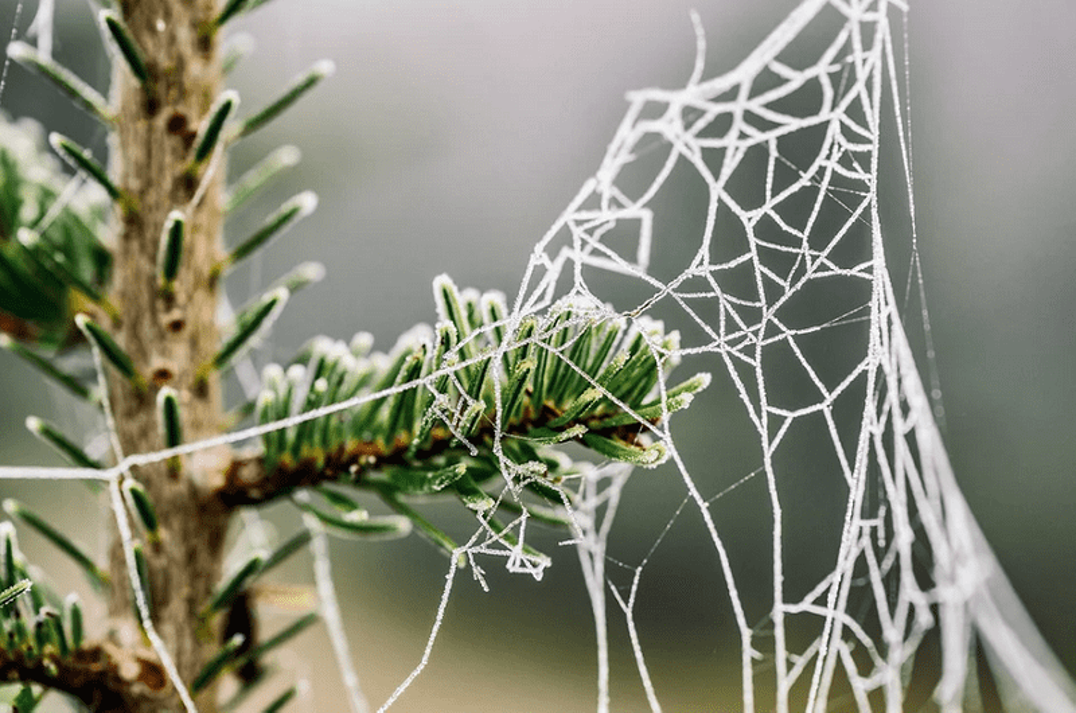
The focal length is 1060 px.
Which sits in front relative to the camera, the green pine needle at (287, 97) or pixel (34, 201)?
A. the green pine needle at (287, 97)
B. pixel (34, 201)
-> A
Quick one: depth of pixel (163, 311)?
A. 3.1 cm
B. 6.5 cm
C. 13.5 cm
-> C
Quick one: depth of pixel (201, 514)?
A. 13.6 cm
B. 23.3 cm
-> A
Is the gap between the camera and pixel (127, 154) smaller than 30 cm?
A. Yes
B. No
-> A
